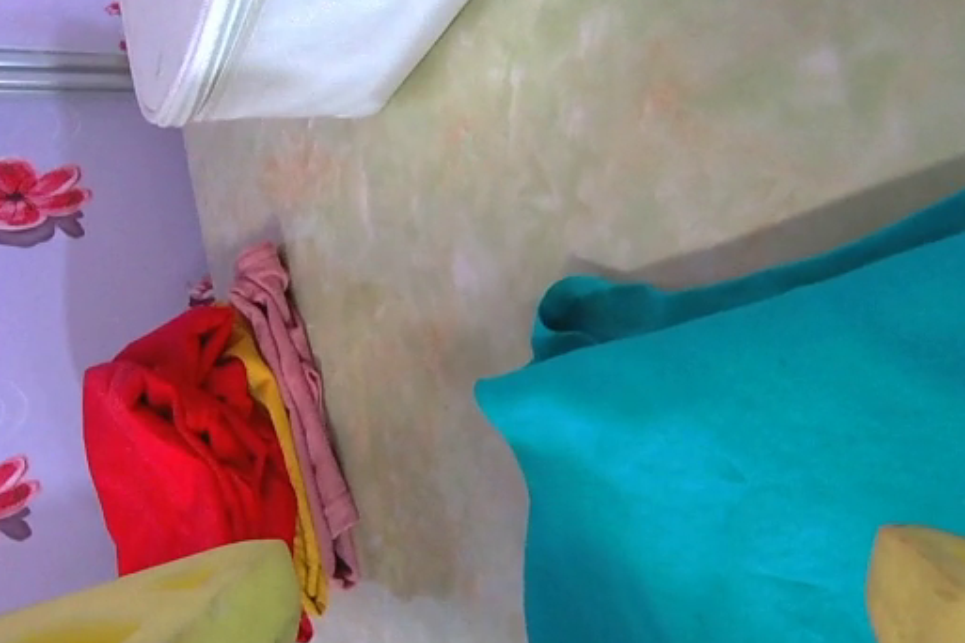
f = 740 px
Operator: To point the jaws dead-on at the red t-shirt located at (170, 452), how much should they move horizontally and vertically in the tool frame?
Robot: left by 23.3 centimeters, down by 19.5 centimeters
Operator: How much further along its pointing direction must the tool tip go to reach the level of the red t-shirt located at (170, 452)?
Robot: approx. 27.2 centimeters
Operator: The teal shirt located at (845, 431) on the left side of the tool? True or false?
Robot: false
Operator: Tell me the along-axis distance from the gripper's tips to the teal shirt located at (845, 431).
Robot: approx. 5.6 centimeters
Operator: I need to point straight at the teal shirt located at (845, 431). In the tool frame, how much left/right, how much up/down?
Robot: right by 5.6 centimeters, down by 2.0 centimeters
